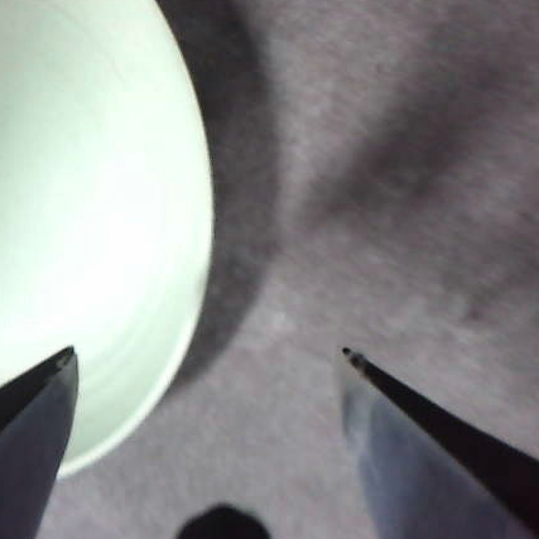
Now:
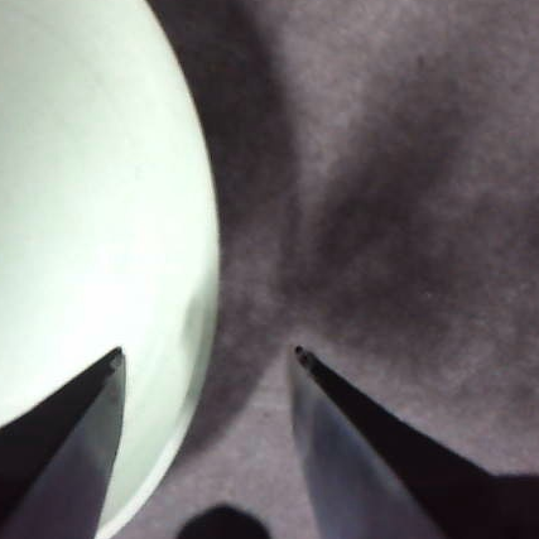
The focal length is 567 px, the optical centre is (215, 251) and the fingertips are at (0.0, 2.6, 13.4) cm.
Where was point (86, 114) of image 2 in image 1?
[101, 93]
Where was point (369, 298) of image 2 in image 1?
[332, 259]
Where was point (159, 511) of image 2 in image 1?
[153, 431]
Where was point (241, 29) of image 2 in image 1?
[235, 30]
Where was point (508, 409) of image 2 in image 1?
[434, 351]
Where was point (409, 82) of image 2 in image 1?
[369, 84]
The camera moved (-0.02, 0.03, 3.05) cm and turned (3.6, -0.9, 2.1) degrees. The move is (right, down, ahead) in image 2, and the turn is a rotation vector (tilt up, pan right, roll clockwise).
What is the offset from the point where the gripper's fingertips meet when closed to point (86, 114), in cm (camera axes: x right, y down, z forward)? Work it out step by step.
Match in image 1: (101, 93)
Lens distortion: small
Corrected for the turn = (101, 93) rotated by (-3.6, 0.9, -2.1) degrees = (107, 135)
Parallax in x = 107 − 86 = 21 px
Pixels from centre = 107 − 215 = -108 px
Depth = (focal length × move right − pixels from centre × move ahead) / parallax = (567 × (-0.02) − (-108) × 3.05) / 21 = (-11.34 − (-329.4)) / 21 = 318.06 / 21 = 15.1 cm
Right of the camera = (x − centre x) × depth / focal length = (86 − 215) × 15.1 / 567 = -3.4 cm
Down from the camera = (y − centre y) × depth / focal length = (114 − 251) × 15.1 / 567 = -3.6 cm
From the fingertips = (right, down, depth) − fingertips = (-3.4, -3.6, 15.1) − (0.0, 2.6, 13.4) = (-3.4, -6.2, 1.7) cm
Between the fingers? no
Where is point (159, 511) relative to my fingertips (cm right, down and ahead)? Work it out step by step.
Match in image 1: (153, 431)
Lens distortion: small
Corrected for the turn = (153, 431) rotated by (-3.6, 0.9, -2.1) degrees = (168, 473)
Parallax in y = 473 − 511 = -38 px
Pixels from centre = 473 − 251 = 222 px
Depth = (focal length × move down − pixels from centre × move ahead) / parallax = (567 × 0.03 − 222 × 3.05) / (-38) = (17.01 − 677.1) / (-38) = -660.09 / (-38) = 17.4 cm
Right of the camera = (x − centre x) × depth / focal length = (159 − 215) × 17.4 / 567 = -1.7 cm
Down from the camera = (y − centre y) × depth / focal length = (511 − 251) × 17.4 / 567 = 8.0 cm
From the fingertips = (right, down, depth) − fingertips = (-1.7, 8.0, 17.4) − (0.0, 2.6, 13.4) = (-1.7, 5.4, 4.0) cm
Between the fingers? no
